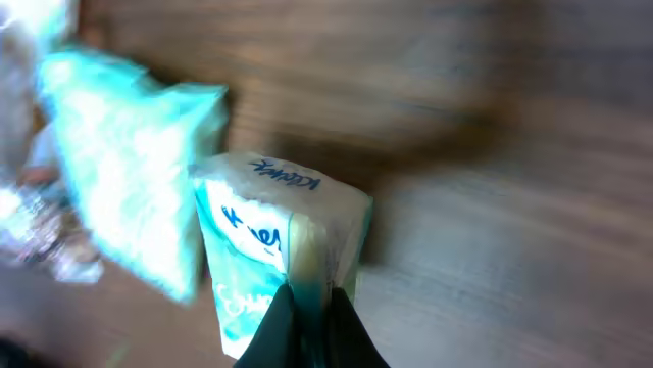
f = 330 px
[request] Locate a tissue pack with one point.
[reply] x=267, y=240
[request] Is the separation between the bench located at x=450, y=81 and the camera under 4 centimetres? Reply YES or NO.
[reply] I don't see any bench in this image.
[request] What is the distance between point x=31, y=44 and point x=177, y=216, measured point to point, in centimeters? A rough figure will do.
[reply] about 9 centimetres
